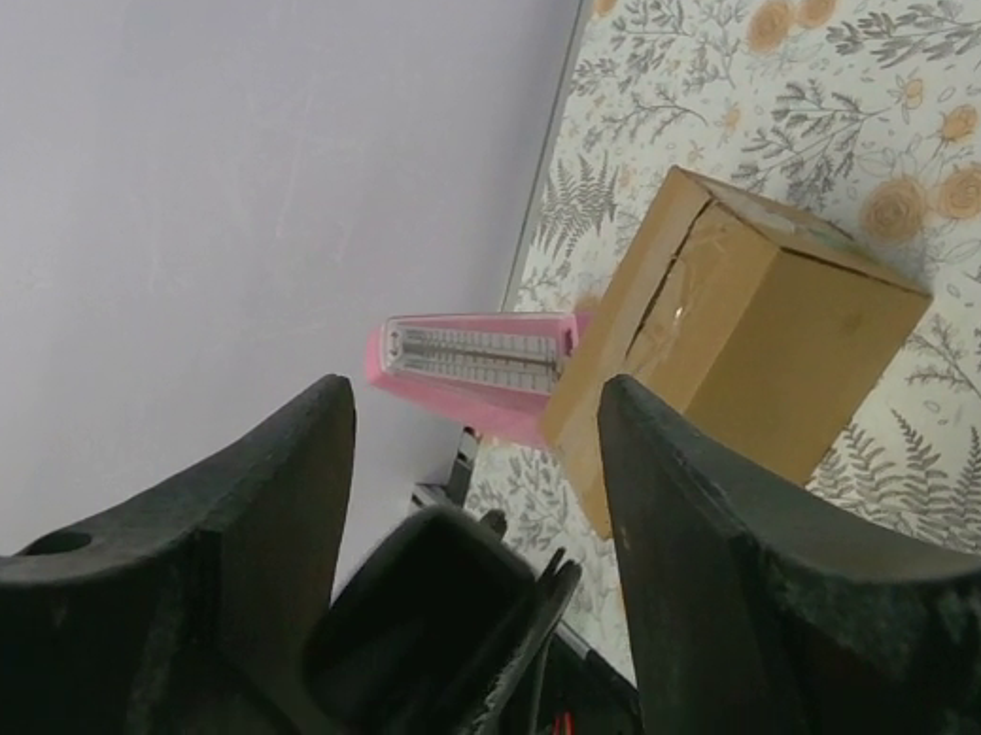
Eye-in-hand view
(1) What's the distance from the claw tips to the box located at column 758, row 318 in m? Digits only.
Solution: 0.264
